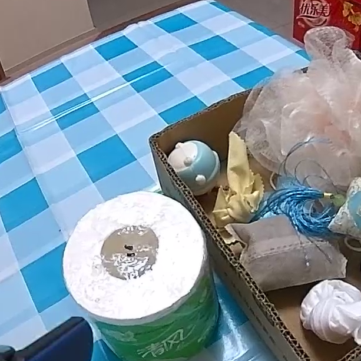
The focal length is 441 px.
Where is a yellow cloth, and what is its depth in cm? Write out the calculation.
Location: (233, 186)
Opposite edges: (226, 179), (265, 188)
Size in pixels = √((265 - 226)² + (188 - 179)²) = 40 px
Actual size ≈ 3.5 cm
Depth = focal length · actual size / size in pixels = 441 · 3.5 / 40 = 38.6 cm
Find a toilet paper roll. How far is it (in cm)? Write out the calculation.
Location: (140, 275)
Opposite edges: (71, 294), (207, 265)
Size in pixels = √((207 - 71)² + (294 - 265)²) = 139 px
Actual size ≈ 9.1 cm
Depth = focal length · actual size / size in pixels = 441 · 9.1 / 139 = 28.9 cm
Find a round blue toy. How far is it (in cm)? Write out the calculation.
Location: (195, 167)
Opposite edges: (172, 148), (218, 182)
Size in pixels = √((218 - 172)² + (182 - 148)²) = 57 px
Actual size ≈ 5.1 cm
Depth = focal length · actual size / size in pixels = 441 · 5.1 / 57 = 39.5 cm
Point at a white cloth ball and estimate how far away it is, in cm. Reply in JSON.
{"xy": [340, 307], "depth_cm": 29.8}
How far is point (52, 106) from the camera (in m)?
0.56
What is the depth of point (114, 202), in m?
0.31
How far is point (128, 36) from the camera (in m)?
0.66
